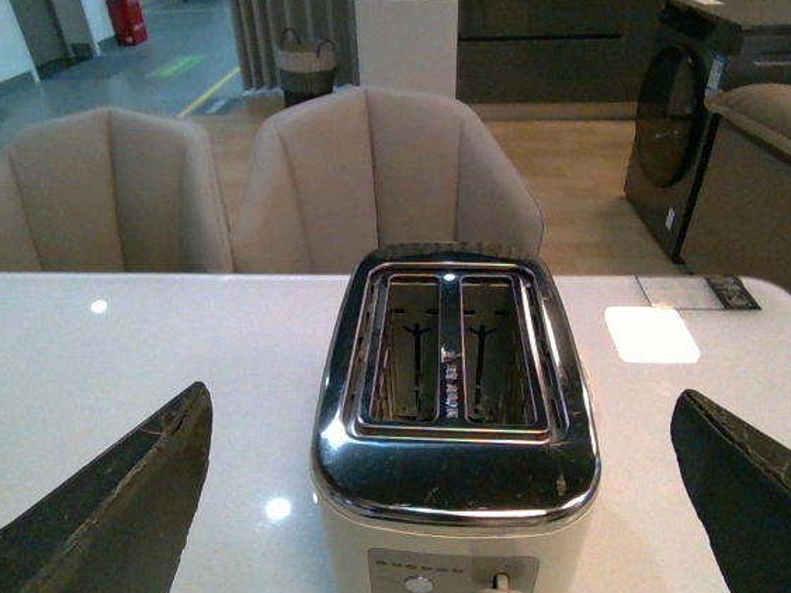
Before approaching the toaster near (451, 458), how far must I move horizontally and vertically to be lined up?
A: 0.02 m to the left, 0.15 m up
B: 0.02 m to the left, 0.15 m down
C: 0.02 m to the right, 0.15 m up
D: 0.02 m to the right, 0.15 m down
D
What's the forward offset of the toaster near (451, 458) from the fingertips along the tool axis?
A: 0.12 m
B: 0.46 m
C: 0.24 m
A
